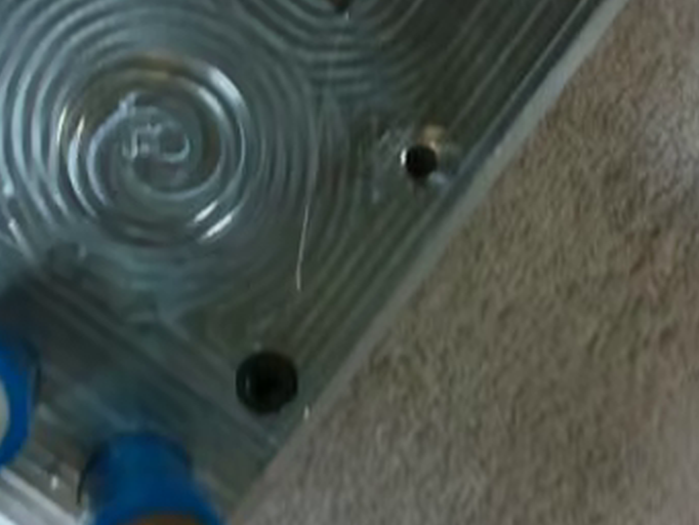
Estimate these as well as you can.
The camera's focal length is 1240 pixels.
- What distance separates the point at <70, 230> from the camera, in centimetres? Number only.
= 20.0
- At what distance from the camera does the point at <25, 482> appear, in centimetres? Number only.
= 20.0
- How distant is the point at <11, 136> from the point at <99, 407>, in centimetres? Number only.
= 4.5
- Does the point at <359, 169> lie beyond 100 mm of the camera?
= yep
